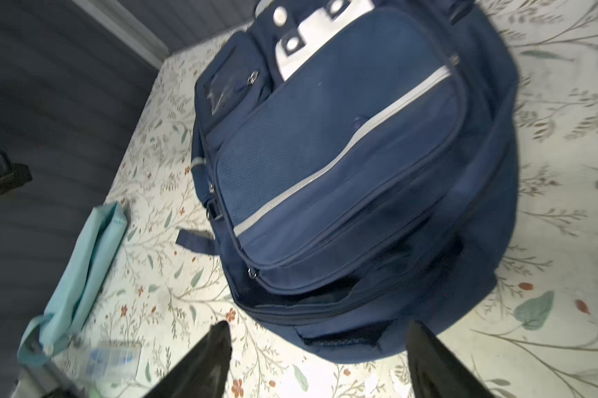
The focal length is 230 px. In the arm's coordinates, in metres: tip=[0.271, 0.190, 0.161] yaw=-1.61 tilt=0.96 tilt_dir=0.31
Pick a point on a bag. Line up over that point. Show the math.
Bag: at (341, 161)
Where the gripper would land: (370, 324)
Offset right in the image ≈ -0.008 m
Offset up in the image ≈ 0.115 m
Image right, in the arm's axes = (cos(yaw), sin(yaw)) = (cos(-1.61), sin(-1.61)) = (-0.039, -0.999)
Image up, in the arm's axes = (-sin(yaw), cos(yaw)) = (0.999, -0.039)
Move = offset right × image right + offset up × image up = -0.008 × (-0.039, -0.999) + 0.115 × (0.999, -0.039) = (0.115, 0.004) m
New position = tip + move = (0.271, 0.190) + (0.115, 0.004) = (0.386, 0.194) m
Length of the move = √(0.115² + 0.004²) = 0.115 m
Lined up to begin with (within 0.02 m)? 0.115 ≥ 0.02, so no
